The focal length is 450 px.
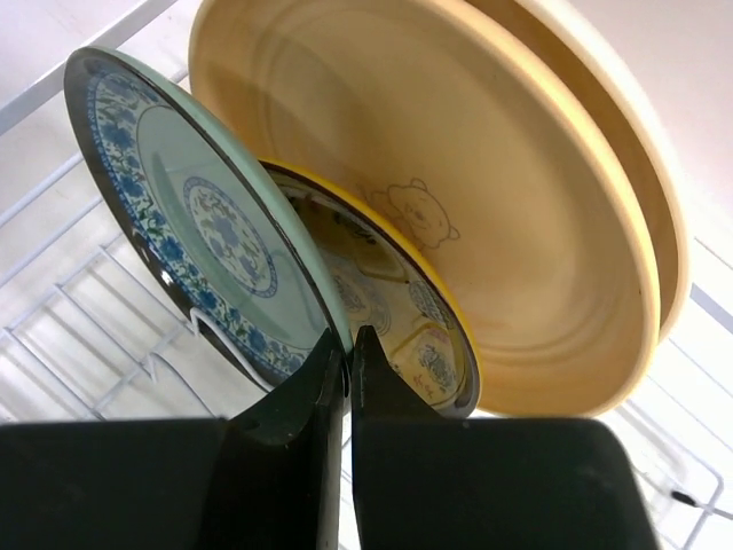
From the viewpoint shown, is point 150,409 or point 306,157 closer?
point 306,157

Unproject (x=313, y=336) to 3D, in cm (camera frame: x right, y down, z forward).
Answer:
(-2.1, 2.2, 17.0)

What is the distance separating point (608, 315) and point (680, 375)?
0.732ft

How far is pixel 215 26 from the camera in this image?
0.458 feet

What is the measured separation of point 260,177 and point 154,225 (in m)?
0.10

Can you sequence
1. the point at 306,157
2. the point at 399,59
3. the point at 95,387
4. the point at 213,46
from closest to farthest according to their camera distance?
the point at 399,59 → the point at 213,46 → the point at 306,157 → the point at 95,387

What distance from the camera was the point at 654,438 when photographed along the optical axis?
0.957ft

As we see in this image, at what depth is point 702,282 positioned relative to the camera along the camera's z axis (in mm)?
321

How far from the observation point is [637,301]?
0.12 m

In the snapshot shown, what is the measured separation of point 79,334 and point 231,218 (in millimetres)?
157

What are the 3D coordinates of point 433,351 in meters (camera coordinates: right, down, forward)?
(0.025, 0.028, 0.175)

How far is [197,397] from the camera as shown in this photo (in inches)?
9.91

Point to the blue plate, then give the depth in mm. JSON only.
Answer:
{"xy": [206, 218], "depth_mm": 170}

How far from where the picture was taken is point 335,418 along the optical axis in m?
0.08

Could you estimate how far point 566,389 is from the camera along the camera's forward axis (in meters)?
0.17

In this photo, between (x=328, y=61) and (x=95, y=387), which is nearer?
(x=328, y=61)

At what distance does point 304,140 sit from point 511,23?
97 millimetres

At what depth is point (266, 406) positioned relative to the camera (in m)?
0.08
